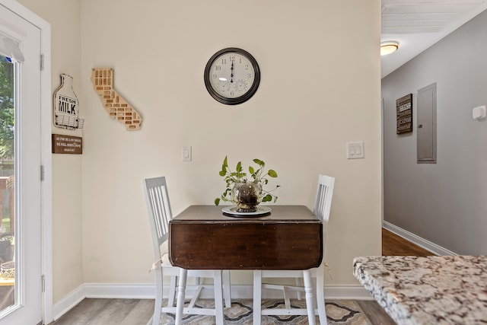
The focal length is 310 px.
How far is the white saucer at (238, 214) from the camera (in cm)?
187.6
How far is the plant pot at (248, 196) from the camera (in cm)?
189.9
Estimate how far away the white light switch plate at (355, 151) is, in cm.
228.1
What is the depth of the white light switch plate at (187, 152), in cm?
233.8
